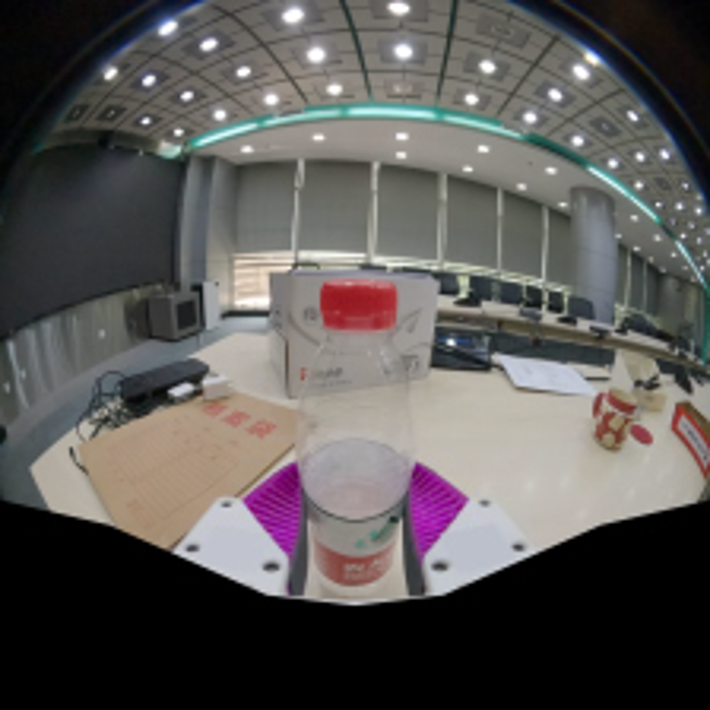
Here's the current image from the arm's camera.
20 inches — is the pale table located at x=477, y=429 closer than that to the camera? Yes.
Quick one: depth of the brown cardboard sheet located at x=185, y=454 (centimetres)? Its depth is about 29.9 centimetres.
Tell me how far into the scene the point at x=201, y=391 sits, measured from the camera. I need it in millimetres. That's 470 millimetres.
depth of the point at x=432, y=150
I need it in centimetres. Its depth is about 335.1 centimetres.
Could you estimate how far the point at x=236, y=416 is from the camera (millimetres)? Looks like 409 millimetres.
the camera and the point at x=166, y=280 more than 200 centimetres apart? Yes.
